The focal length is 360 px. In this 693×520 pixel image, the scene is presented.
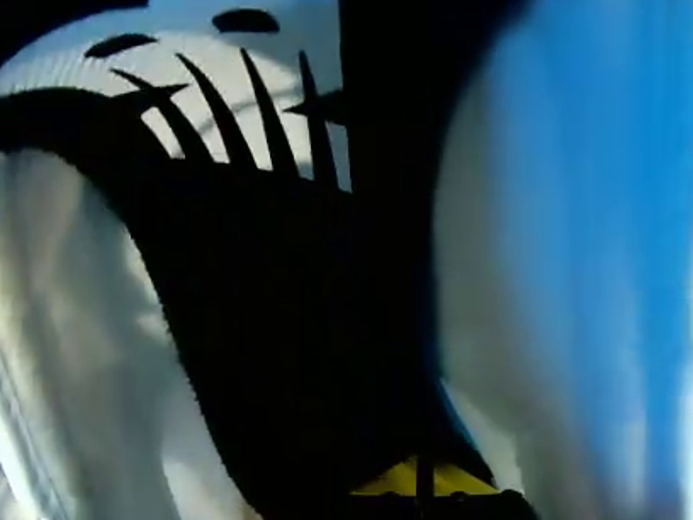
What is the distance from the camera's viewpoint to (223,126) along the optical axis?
0.320 feet

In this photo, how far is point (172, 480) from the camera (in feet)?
0.51

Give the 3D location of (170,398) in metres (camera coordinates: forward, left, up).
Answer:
(0.132, 0.078, -0.053)

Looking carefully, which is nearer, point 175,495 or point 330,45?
point 330,45

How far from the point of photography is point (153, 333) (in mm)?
121

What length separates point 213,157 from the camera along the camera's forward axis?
101mm

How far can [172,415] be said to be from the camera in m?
0.14

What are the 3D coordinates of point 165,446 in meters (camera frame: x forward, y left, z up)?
(0.144, 0.095, -0.084)

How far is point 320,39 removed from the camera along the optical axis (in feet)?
0.28

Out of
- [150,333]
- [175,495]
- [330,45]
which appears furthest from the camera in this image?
[175,495]

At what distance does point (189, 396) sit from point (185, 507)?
10.2 centimetres

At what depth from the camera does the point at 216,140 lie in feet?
0.33

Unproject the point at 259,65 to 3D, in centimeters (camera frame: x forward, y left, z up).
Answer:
(9.0, 2.7, 5.6)

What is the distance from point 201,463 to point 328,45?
0.18 metres

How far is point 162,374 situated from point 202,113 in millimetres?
98

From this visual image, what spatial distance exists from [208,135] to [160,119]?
19 millimetres

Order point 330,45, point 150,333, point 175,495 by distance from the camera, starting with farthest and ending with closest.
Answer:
point 175,495 → point 150,333 → point 330,45

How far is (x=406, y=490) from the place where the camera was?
74 millimetres

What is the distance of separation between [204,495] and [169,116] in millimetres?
181

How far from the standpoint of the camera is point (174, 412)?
0.14 metres

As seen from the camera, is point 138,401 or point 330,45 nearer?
point 330,45

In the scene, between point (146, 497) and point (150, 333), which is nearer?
point (150, 333)
